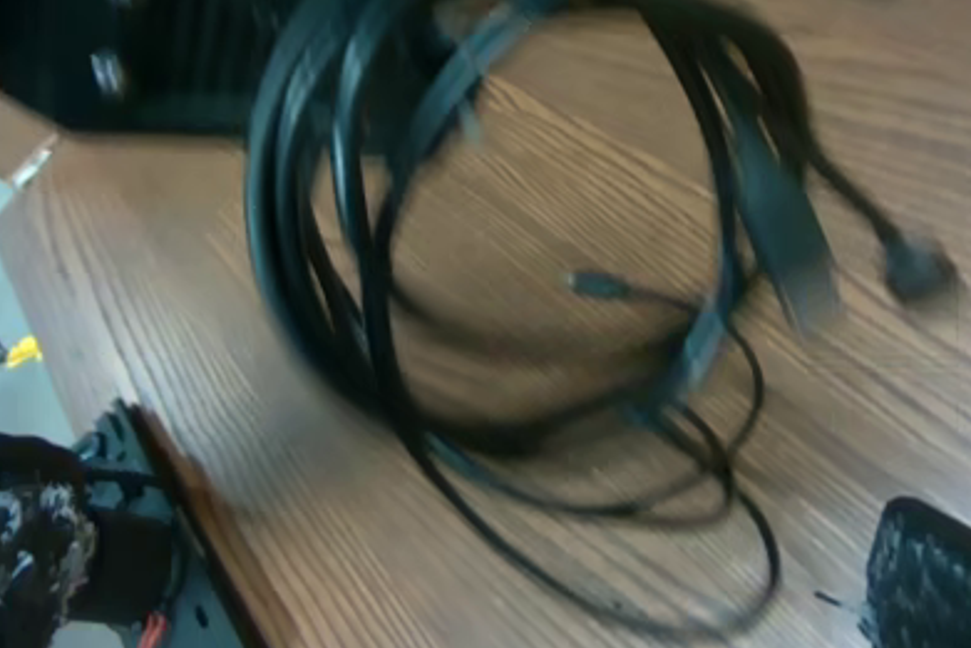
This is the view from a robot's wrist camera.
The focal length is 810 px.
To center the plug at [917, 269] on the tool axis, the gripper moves 20.9 cm right and 10.3 cm down.
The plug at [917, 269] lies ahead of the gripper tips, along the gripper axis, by 27.7 cm.
